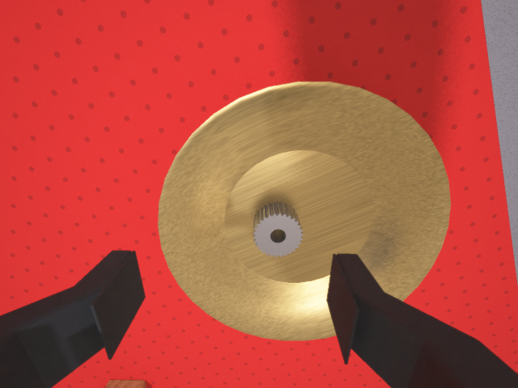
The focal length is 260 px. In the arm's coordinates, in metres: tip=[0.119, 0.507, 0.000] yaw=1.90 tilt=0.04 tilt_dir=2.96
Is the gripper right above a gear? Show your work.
Gear: pixel (273, 221)
Going straight down, the gripper lands at: (245, 189)
Offset right in the picture ≈ 0.019 m
Offset up in the picture ≈ -0.015 m
Picture right, in the arm's axes = (cos(yaw), sin(yaw)) = (cos(1.90), sin(1.90)) = (-0.323, 0.946)
Picture up, in the arm's axes = (-sin(yaw), cos(yaw)) = (-0.946, -0.323)
Move = offset right · picture right + offset up · picture up = 0.019 · (-0.323, 0.946) + (-0.015) · (-0.946, -0.323) = (0.008, 0.023) m
New position = tip + move = (0.119, 0.507) + (0.008, 0.023) = (0.127, 0.530) m
Length of the move = √(0.008² + 0.023²) = 0.024 m
Lined up (within 0.02 m)? 0.024 ≥ 0.02, so no
